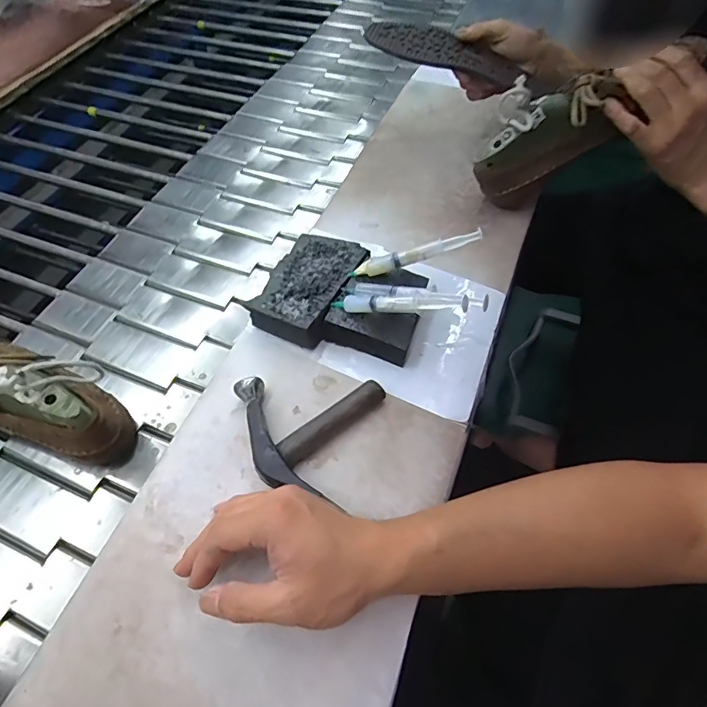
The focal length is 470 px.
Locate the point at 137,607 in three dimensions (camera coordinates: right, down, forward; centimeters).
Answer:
(-16.7, 19.7, 36.4)

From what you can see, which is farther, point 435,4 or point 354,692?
point 435,4

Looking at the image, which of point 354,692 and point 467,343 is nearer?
point 354,692

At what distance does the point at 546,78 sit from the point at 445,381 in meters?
0.410

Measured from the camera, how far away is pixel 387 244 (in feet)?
1.869

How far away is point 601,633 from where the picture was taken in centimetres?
46.3

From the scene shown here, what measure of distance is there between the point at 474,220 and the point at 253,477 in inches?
16.19

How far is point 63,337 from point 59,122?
542 mm

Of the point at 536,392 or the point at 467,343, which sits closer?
the point at 467,343

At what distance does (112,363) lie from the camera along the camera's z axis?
555 mm

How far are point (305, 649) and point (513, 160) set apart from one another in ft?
1.740

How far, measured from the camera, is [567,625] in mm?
469

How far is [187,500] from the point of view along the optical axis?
409 millimetres

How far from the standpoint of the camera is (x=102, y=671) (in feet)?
1.123

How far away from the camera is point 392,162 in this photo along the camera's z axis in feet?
2.241

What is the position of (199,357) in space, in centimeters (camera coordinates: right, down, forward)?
(-18.2, 0.5, 55.4)

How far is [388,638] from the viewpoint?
0.348 meters

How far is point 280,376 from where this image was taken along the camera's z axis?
46.9 centimetres

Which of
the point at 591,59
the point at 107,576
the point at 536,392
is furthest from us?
the point at 536,392

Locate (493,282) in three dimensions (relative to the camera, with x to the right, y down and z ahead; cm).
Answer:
(16.0, -8.1, 53.5)

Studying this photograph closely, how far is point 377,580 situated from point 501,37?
0.624 m

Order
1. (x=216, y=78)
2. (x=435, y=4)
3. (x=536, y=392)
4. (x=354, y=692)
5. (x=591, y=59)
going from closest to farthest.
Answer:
(x=354, y=692)
(x=591, y=59)
(x=216, y=78)
(x=435, y=4)
(x=536, y=392)

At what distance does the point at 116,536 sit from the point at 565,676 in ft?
1.420
